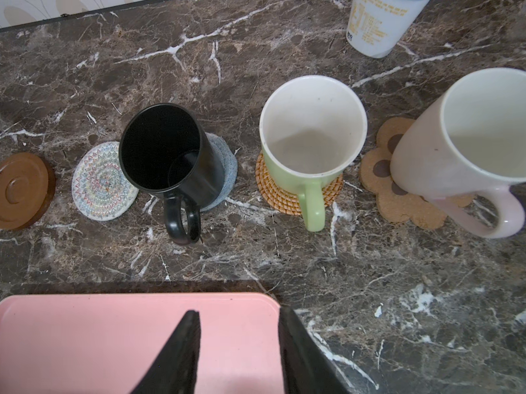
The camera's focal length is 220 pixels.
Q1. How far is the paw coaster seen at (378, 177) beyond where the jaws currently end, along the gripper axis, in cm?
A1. 18.0 centimeters

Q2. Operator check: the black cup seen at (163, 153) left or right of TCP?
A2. Left

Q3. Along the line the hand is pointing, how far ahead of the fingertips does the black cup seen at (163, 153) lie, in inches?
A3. 7.8 inches

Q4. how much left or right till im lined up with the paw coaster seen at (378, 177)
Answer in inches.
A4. 6.4 inches right

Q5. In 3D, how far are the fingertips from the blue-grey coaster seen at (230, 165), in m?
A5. 0.213 meters

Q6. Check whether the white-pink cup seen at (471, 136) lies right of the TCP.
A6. Yes

